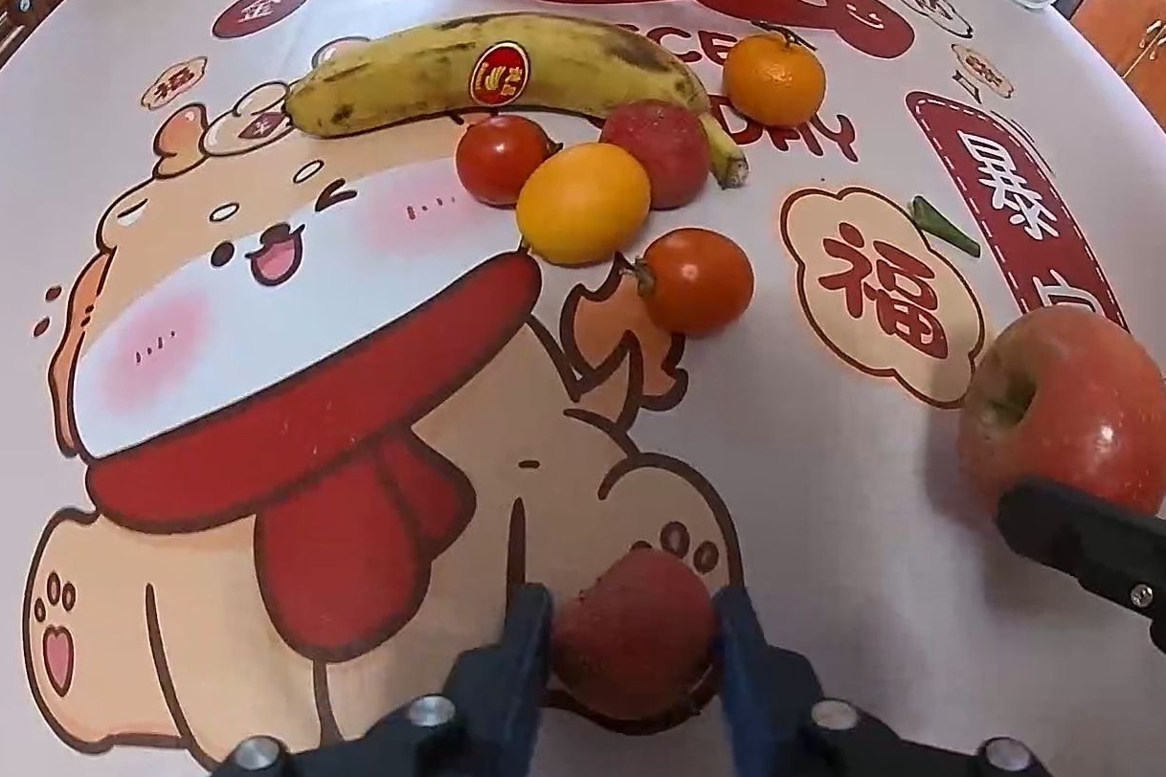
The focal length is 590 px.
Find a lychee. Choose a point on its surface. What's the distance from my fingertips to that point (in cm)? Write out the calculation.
Where the fingertips would meet: at (621, 608), depth ≈ 13.1 cm
Lychee: at (634, 635), depth ≈ 10.2 cm
Forward = object depth − fingertip depth = 10.2 − 13.1 = -2.9 cm
Right of the fingertips ≈ 0.2 cm
Down from the fingertips ≈ -0.2 cm
Straight-line distance = √(forward² + right² + down²) = √((-2.9)² + 0.2² + (-0.2)²) = 2.9 cm
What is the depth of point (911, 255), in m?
0.18
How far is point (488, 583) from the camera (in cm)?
12.6
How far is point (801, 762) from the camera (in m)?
0.07
